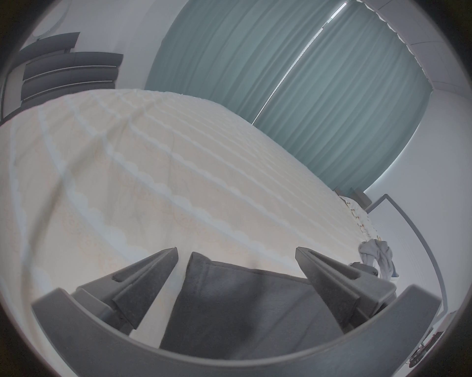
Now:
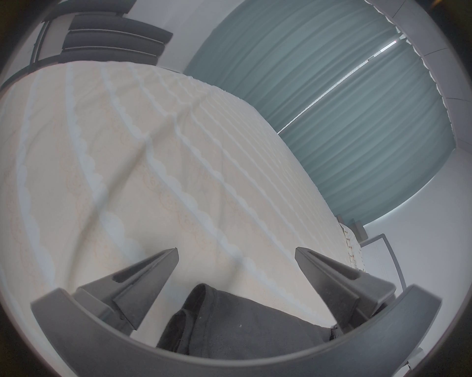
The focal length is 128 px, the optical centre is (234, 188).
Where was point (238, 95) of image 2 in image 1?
[203, 96]
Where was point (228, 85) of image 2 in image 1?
[191, 89]
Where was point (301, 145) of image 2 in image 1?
[279, 128]
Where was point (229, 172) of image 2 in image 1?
[181, 179]
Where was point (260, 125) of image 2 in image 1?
[228, 118]
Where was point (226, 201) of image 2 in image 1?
[175, 221]
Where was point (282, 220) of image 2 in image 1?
[270, 219]
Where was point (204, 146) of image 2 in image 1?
[143, 156]
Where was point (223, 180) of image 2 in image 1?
[169, 192]
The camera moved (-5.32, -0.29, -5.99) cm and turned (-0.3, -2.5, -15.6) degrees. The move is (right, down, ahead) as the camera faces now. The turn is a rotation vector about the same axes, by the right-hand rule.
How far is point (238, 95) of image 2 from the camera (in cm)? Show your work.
Match in image 1: (203, 96)
Lens distortion: too large to triangulate
Depth by eye ~ 132.0 cm
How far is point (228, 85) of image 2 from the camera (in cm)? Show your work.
Match in image 1: (191, 89)
Lens distortion: too large to triangulate
Depth by eye ~ 130.9 cm
